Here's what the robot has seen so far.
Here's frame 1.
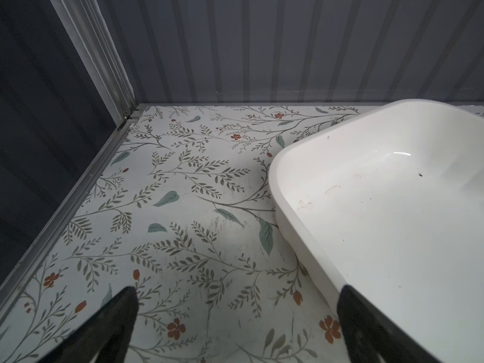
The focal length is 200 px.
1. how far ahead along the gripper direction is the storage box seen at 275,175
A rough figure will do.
10 centimeters.
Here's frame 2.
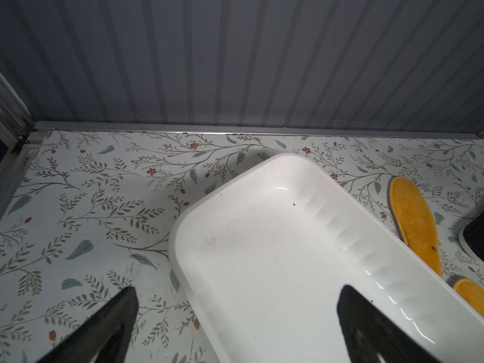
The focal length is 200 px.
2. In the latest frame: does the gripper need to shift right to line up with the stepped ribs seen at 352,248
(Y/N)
Y.
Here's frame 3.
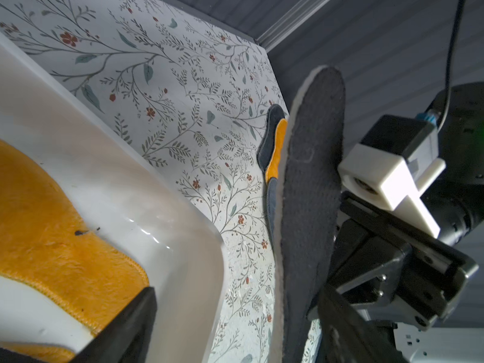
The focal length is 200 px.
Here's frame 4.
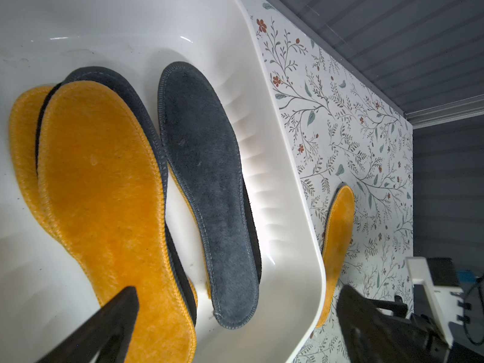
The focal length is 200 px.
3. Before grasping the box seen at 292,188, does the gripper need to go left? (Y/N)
N.
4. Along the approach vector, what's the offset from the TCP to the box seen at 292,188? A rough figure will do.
14 centimeters.
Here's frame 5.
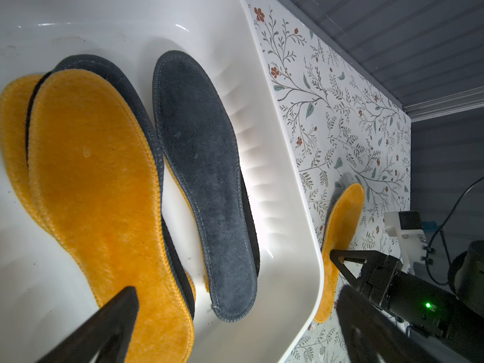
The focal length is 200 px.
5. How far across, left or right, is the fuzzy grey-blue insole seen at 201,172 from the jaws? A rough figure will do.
3 centimeters left.
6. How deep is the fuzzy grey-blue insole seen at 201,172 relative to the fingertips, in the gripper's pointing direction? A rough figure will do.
12 centimeters.
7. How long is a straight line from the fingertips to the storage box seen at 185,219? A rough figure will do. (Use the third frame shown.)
13 centimeters.
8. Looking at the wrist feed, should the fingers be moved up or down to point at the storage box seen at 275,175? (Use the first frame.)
Up.
